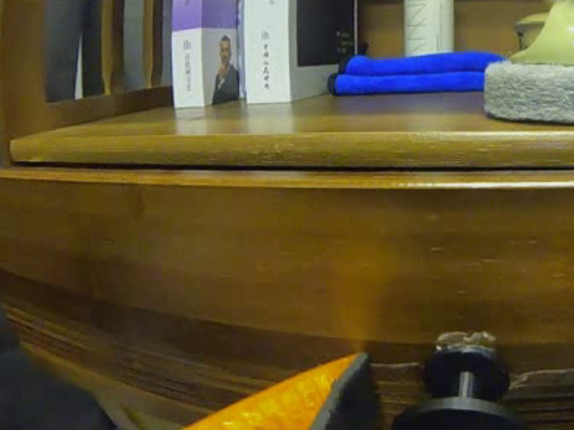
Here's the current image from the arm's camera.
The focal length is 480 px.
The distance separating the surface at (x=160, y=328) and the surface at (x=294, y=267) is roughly 81mm.
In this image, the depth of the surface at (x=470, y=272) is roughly 136mm.
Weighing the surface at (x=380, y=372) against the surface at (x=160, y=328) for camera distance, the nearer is the surface at (x=380, y=372).
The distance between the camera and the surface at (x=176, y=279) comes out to 186mm.
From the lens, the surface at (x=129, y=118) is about 312mm away.
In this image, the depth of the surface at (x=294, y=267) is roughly 160mm.
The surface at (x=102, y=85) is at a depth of 348mm.
